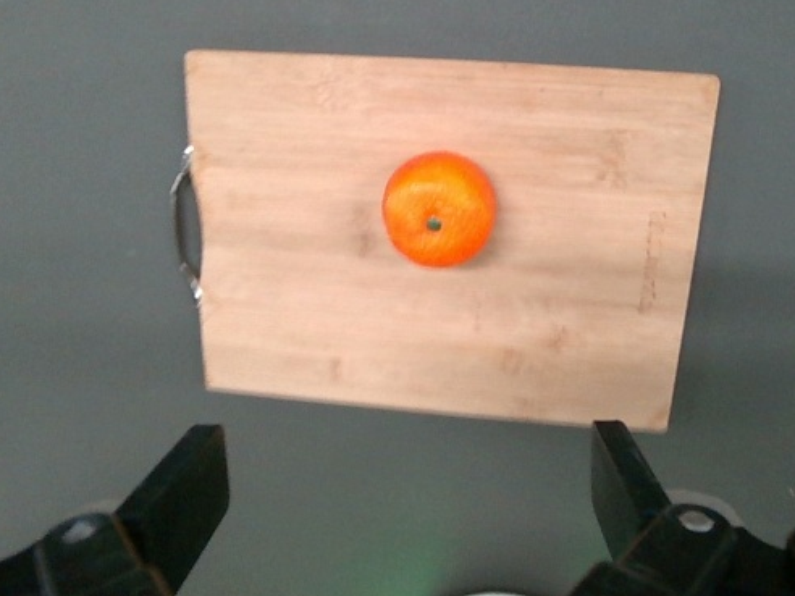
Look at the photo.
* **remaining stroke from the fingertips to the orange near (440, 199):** 190 mm.
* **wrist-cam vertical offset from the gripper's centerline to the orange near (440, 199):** Up by 61 mm.
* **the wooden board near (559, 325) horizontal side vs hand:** Right.
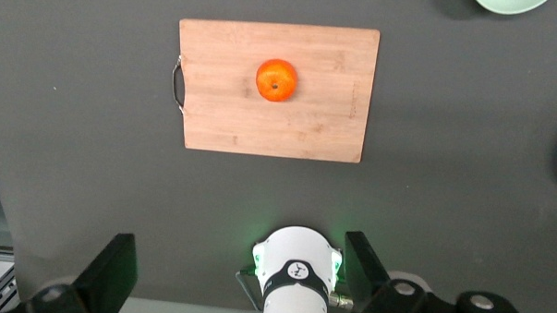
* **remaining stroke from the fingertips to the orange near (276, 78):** 406 mm.
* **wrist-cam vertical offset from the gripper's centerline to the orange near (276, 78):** Up by 92 mm.
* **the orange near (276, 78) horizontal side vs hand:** Right.
